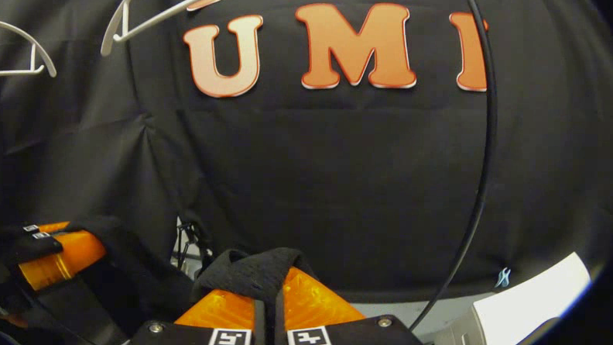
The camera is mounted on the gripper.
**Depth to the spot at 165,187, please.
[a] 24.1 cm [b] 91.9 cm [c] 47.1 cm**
[b] 91.9 cm

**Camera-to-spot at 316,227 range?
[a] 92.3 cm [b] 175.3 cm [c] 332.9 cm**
[a] 92.3 cm

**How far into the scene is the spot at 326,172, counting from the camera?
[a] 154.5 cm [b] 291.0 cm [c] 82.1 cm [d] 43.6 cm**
[c] 82.1 cm

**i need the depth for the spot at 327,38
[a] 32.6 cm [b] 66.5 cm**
[b] 66.5 cm

